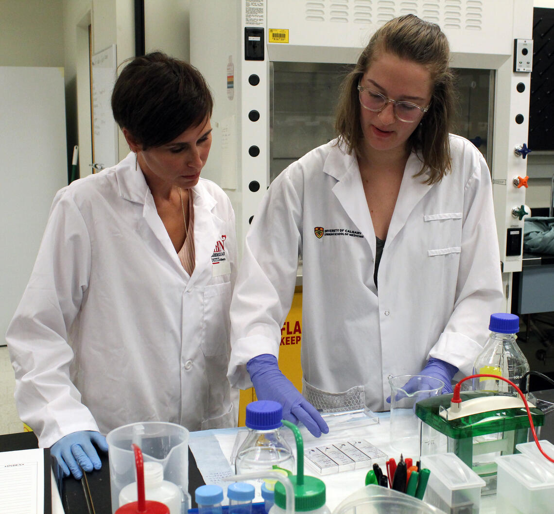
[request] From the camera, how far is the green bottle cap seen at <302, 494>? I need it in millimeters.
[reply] 1078 mm
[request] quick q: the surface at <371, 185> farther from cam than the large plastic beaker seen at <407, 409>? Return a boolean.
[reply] true
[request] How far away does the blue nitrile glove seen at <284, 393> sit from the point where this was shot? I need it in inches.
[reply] 58.5 in
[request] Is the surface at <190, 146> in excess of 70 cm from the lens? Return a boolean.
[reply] true
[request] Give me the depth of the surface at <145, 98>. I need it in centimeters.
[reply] 152.2 cm
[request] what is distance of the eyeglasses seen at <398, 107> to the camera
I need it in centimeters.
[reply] 160.2 cm
